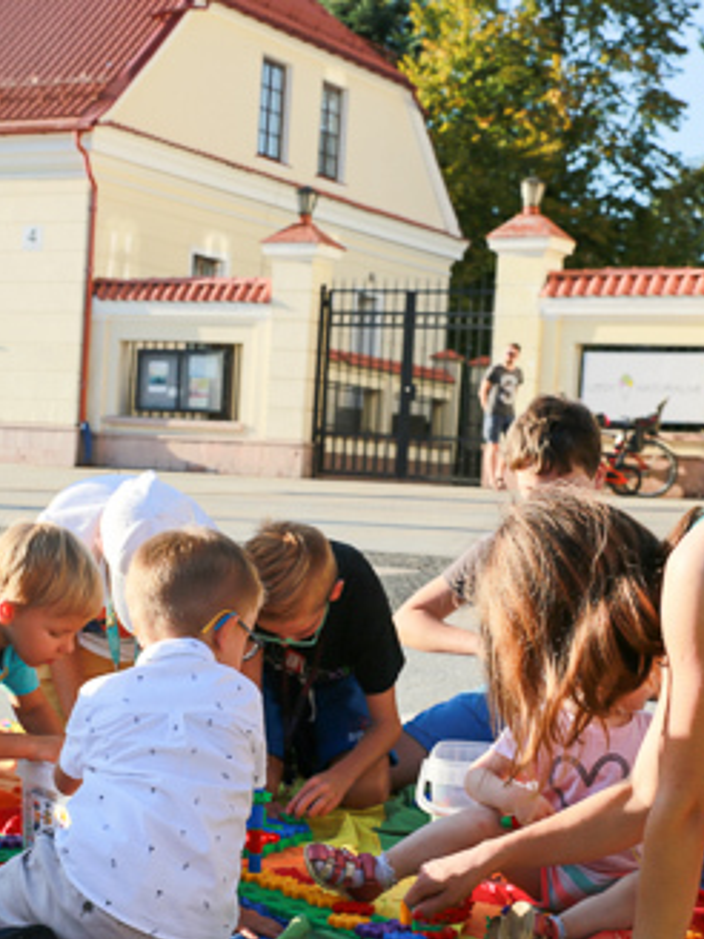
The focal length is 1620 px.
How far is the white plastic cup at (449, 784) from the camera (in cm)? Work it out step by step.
Opposite edges: (458, 740), (433, 820)
True size ≈ 19.8 cm
Size in the image = √((458 − 433)² + (820 − 740)²) = 84 px
Distance = focal length × true size / size in the image = 1620 × 19.8 / 84 = 381.9 cm
